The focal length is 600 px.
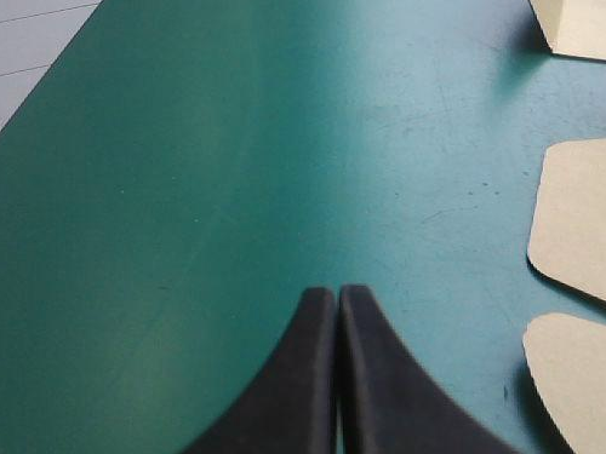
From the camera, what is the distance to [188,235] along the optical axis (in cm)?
38.0

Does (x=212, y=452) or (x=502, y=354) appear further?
(x=502, y=354)

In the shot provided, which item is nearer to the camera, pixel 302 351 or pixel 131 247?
pixel 302 351

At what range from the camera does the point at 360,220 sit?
1.230 feet

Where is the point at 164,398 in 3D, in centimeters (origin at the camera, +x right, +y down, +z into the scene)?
(-6.6, 8.2, 30.3)

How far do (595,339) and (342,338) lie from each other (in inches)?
9.81

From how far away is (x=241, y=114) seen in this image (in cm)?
47.0

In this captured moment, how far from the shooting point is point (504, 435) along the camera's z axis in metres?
0.273

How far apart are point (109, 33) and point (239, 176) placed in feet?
0.909

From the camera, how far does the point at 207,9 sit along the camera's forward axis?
61.4cm

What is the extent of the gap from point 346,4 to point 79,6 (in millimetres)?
1135

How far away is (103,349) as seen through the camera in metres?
0.326

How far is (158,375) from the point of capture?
12.26 inches

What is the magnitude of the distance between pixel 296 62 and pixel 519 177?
0.751ft

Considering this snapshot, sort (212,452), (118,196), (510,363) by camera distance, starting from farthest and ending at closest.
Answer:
(118,196) → (510,363) → (212,452)

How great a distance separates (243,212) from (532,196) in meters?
0.186

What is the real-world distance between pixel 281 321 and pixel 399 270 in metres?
0.073

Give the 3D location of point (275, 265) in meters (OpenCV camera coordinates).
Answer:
(-0.016, 0.023, 0.355)

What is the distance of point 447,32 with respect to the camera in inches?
21.22

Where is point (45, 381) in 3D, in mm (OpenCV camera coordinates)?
(-127, 76, 316)

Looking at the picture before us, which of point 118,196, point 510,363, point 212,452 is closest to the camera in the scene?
point 212,452

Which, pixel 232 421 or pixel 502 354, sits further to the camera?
pixel 502 354

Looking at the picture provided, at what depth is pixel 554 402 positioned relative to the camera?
0.280 m
